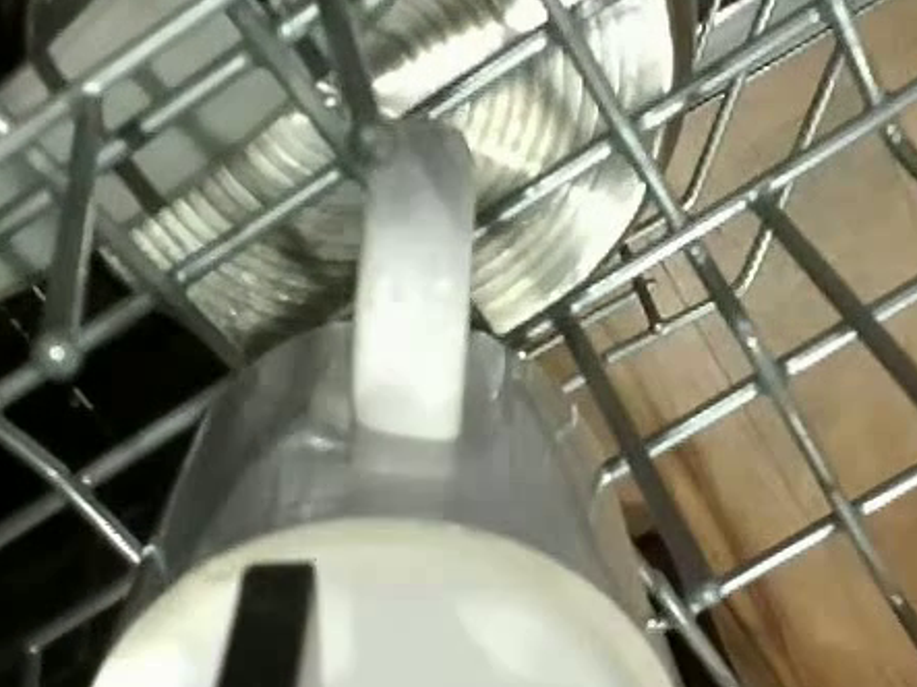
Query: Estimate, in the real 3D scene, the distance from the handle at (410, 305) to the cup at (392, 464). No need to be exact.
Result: 0.02 m
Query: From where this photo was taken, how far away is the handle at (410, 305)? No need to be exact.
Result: Roughly 0.19 m.
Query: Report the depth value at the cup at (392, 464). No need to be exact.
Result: I'd say 0.19 m.
